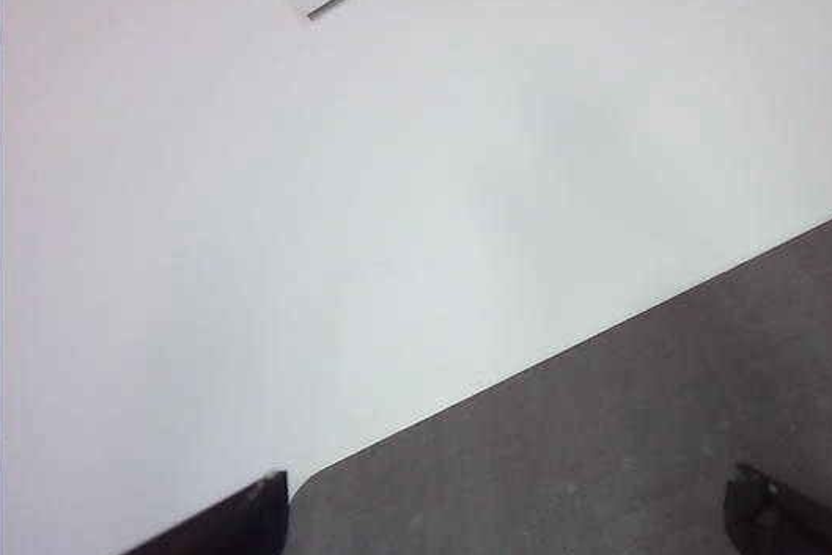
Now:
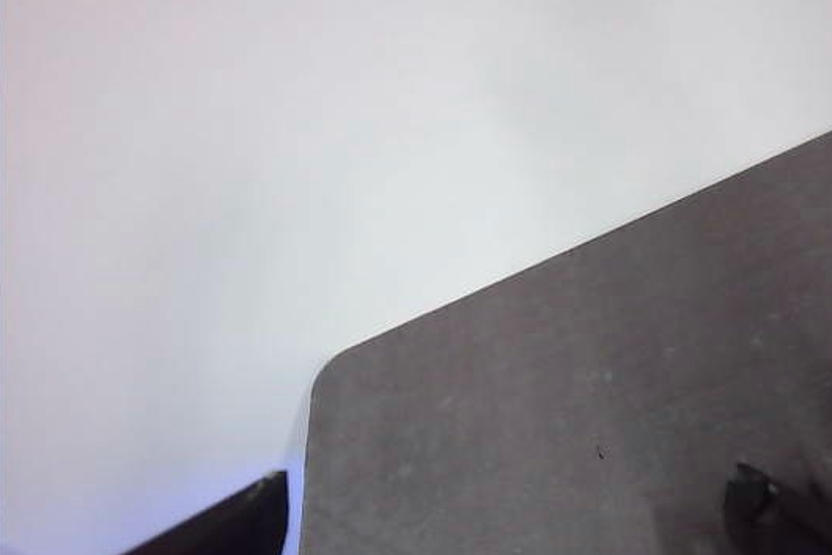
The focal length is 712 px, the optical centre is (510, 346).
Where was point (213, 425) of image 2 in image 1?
hidden
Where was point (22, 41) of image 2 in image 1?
[19, 201]
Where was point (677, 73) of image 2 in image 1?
[618, 207]
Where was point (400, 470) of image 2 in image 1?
out of view
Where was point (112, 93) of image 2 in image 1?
[101, 244]
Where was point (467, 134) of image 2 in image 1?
[430, 267]
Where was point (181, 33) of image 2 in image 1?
[166, 191]
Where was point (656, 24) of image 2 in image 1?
[595, 167]
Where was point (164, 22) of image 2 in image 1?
[150, 182]
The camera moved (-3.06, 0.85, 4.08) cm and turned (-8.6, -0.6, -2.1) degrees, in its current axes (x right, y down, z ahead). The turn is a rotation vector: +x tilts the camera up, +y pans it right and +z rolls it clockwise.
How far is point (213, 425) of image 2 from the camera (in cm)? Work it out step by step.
Match in image 1: hidden, so can't triangulate
Depth ≈ 100.8 cm
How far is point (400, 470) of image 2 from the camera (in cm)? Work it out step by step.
Match in image 1: out of view, so can't triangulate
Depth ≈ 78.3 cm
